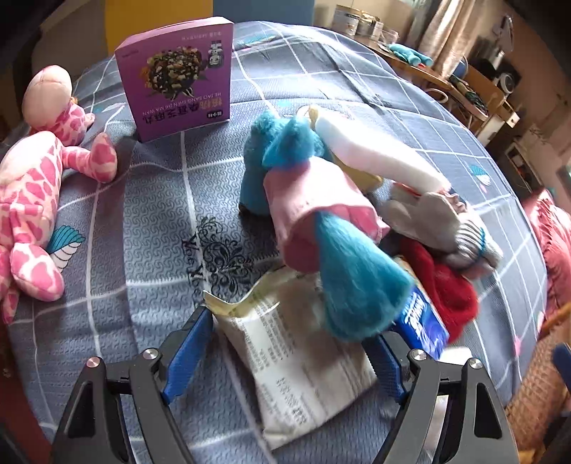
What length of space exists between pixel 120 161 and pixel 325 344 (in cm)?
22.3

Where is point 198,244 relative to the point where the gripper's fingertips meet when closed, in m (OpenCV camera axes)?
(-0.057, -0.038, 0.011)

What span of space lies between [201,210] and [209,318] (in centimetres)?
8.2

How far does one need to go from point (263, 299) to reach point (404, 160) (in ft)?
0.391

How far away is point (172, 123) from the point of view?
0.175m

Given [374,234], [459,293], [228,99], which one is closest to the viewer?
[374,234]

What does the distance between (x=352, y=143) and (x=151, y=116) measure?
0.612 ft

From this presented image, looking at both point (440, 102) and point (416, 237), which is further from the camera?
point (440, 102)

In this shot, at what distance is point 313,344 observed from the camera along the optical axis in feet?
0.339

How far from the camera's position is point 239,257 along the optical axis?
0.144 m

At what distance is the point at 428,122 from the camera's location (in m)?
0.296

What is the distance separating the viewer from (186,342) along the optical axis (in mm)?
78

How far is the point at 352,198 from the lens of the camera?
8.4 centimetres

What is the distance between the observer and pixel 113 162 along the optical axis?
0.454 feet

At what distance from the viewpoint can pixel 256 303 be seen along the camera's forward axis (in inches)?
4.25

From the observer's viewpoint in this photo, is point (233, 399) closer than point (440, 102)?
Yes

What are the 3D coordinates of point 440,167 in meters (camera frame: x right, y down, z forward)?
(0.222, -0.115, 0.238)

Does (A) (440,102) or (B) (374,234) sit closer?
(B) (374,234)

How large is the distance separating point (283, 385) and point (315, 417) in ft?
0.090

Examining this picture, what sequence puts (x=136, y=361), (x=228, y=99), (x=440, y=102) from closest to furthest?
(x=136, y=361) < (x=228, y=99) < (x=440, y=102)

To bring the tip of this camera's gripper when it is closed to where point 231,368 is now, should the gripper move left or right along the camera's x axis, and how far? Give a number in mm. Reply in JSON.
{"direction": "left", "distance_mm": 30}

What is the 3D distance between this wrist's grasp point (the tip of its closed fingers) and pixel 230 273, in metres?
0.040

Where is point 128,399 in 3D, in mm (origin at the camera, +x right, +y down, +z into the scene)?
(-100, 97, 88)

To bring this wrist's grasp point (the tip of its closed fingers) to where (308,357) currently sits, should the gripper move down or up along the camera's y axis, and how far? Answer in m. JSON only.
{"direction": "down", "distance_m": 0.020}

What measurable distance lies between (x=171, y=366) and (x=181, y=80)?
21.2 cm

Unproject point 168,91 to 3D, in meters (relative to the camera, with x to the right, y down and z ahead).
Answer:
(-0.105, -0.143, 0.141)

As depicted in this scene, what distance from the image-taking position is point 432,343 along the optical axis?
0.097 m
